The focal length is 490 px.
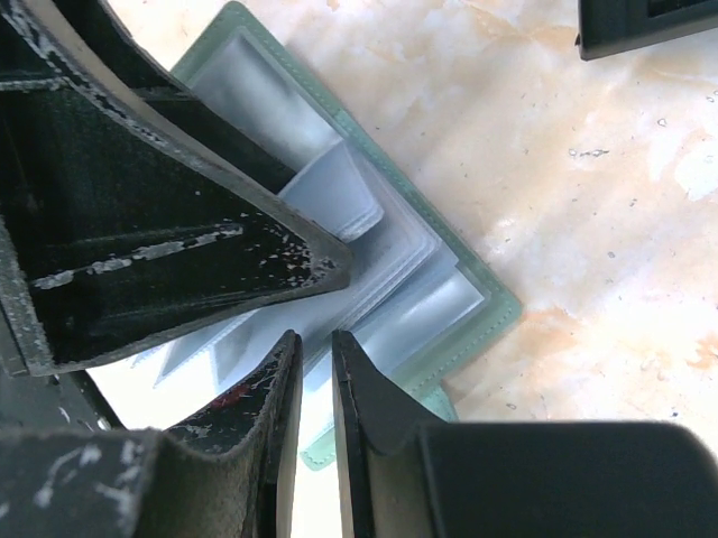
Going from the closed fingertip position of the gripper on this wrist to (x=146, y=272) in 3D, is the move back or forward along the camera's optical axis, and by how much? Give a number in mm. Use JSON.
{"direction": "back", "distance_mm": 33}

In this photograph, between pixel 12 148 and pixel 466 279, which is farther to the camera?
pixel 466 279

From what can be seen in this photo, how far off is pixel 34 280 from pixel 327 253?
6.9 centimetres

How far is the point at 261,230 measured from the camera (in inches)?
4.77

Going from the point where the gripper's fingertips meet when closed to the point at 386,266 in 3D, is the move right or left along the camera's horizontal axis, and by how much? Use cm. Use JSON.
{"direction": "right", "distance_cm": 2.1}

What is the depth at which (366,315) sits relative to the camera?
0.499 feet

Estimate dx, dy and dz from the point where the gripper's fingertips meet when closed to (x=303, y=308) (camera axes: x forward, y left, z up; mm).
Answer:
(6, 5, 9)

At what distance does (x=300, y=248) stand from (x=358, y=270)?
2.8 centimetres

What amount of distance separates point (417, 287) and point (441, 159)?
56mm

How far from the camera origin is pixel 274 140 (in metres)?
0.181

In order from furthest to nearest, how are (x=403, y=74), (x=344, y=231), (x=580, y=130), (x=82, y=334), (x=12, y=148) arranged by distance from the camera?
(x=403, y=74)
(x=580, y=130)
(x=344, y=231)
(x=82, y=334)
(x=12, y=148)

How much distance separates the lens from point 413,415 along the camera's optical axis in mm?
83

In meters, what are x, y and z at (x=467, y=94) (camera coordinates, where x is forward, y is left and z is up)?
(0.176, -0.039, 0.062)

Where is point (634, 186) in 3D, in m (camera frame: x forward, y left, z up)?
(0.158, -0.087, 0.026)

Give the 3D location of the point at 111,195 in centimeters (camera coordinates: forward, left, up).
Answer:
(10.4, 5.5, 1.6)

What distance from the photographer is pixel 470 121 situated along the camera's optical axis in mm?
176

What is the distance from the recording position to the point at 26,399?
0.259 meters

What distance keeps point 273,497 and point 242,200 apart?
0.070m

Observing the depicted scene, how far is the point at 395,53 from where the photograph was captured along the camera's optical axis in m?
0.185

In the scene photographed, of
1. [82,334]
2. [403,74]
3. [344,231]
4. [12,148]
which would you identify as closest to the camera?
[12,148]

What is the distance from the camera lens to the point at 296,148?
182 mm

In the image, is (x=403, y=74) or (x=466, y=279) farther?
(x=403, y=74)

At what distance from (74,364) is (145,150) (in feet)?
0.171

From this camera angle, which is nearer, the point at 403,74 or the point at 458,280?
the point at 458,280

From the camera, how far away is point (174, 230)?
0.371 feet

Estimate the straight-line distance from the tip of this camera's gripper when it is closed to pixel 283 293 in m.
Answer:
0.023
